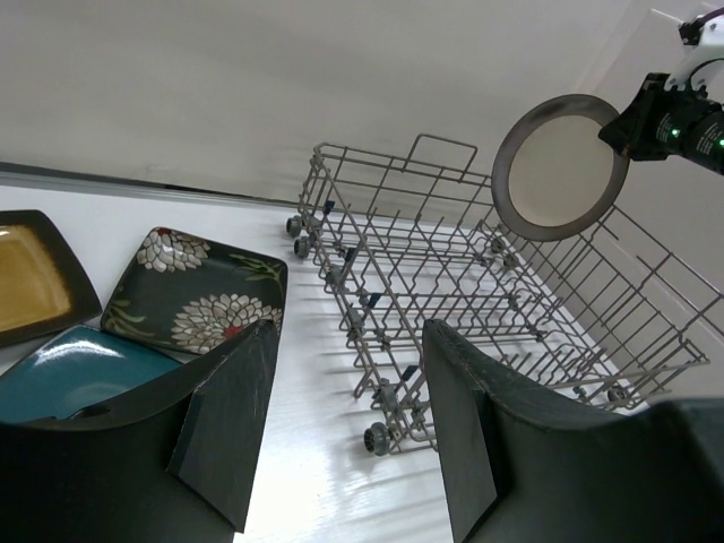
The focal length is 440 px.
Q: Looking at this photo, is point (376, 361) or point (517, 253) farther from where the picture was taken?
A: point (517, 253)
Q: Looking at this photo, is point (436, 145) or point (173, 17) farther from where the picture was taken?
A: point (436, 145)
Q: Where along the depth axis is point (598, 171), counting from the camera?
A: 23.9 in
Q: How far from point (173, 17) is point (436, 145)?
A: 19.7 in
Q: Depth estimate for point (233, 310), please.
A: 21.9 in
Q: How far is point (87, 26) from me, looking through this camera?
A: 20.9 in
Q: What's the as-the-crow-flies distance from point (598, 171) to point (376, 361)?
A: 15.8 in
